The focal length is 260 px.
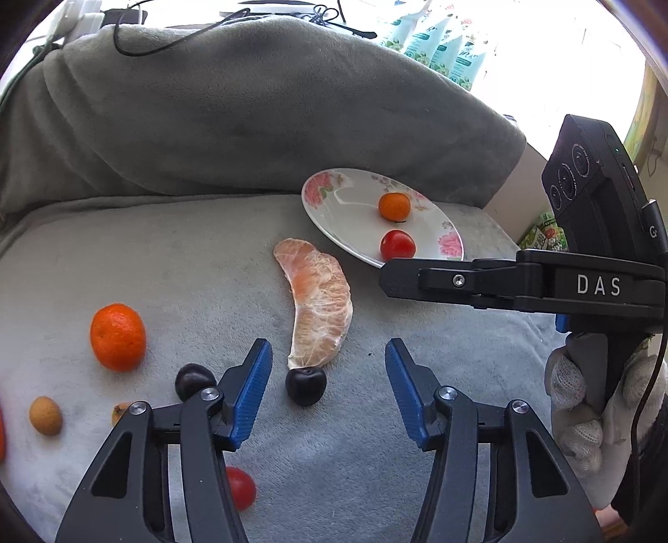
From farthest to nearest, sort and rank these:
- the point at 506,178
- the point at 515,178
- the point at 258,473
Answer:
the point at 515,178
the point at 506,178
the point at 258,473

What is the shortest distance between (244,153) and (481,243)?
34.0 centimetres

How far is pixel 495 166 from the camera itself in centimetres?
34.9

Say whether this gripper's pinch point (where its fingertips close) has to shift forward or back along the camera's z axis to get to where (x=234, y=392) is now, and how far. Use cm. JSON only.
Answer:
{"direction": "back", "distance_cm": 5.4}

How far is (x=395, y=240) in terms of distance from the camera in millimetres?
223

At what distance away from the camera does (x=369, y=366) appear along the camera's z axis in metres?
0.166

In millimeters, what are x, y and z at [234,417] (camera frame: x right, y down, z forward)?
(-30, 44, 68)

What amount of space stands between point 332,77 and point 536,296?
0.764ft

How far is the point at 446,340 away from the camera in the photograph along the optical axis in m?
0.198

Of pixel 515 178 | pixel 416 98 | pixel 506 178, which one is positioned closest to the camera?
pixel 416 98

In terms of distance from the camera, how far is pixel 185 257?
185 mm

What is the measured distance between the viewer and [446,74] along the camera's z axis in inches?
14.06

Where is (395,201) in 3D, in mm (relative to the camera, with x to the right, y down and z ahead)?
(74, -85, 270)

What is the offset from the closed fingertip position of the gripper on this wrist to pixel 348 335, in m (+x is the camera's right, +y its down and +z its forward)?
(0.014, 0.007, 0.049)

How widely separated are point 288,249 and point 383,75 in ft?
0.673

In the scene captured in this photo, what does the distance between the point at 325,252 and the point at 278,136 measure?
0.123 m

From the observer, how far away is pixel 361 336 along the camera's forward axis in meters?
0.182

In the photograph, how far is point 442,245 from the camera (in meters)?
0.257

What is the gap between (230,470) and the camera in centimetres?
9.0

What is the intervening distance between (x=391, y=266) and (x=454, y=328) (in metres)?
0.136

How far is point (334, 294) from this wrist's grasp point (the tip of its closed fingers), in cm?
4.5

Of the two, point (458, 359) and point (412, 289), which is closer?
point (412, 289)

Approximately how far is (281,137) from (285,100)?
4.1 centimetres

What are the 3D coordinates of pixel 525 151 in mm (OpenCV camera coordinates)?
(397, -254, 359)

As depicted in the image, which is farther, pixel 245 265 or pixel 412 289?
pixel 245 265

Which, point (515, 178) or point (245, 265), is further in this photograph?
point (515, 178)

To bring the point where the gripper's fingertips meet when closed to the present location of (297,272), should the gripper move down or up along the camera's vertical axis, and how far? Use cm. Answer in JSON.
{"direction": "up", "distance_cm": 3.9}
